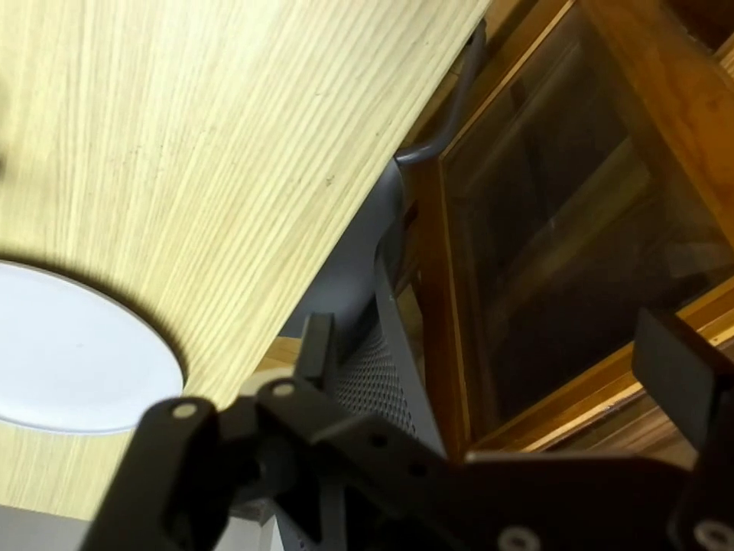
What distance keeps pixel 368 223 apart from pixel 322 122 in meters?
0.33

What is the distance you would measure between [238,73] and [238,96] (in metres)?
0.01

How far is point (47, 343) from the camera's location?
514mm

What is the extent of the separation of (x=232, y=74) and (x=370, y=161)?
0.10 metres

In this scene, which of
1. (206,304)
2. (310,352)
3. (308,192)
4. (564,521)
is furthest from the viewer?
(206,304)

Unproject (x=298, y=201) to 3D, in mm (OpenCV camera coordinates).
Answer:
(-49, -53, 400)

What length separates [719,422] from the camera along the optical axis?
9.4cm

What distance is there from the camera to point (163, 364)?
0.52m

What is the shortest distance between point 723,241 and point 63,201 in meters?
0.49

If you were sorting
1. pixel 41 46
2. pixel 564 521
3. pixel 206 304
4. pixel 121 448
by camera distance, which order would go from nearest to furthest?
pixel 564 521
pixel 41 46
pixel 206 304
pixel 121 448

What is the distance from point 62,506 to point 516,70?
0.98 meters

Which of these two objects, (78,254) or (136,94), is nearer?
(136,94)

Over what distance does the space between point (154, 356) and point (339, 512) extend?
0.46 metres

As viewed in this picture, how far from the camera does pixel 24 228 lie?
427 millimetres

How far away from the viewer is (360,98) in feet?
1.12

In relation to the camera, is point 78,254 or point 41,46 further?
point 78,254

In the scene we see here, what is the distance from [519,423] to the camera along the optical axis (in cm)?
55.4

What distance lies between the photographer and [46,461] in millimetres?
682

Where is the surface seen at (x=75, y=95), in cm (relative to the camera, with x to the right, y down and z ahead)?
(-17.9, -11.0, 34.8)

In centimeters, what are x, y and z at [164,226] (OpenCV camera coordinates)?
(-15.1, -3.6, 42.1)

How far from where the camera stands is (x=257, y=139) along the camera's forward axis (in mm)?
365

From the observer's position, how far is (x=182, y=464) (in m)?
0.09

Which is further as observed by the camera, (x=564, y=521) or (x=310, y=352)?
(x=310, y=352)
